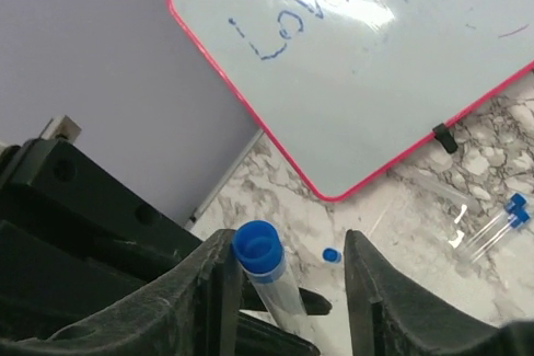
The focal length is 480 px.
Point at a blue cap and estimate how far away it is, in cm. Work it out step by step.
Location: (256, 241)
Edges: (249, 223), (265, 273)
Apparent size = √((265 - 249)² + (273 - 223)²) = 52 px
True size ≈ 1.4 cm
Depth = focal length · true size / apparent size = 480 · 1.4 / 52 = 12.9 cm
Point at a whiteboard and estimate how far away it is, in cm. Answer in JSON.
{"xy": [366, 18], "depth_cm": 48.0}
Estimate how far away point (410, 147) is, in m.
0.510
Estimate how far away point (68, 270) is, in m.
0.156
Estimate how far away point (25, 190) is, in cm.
15.6
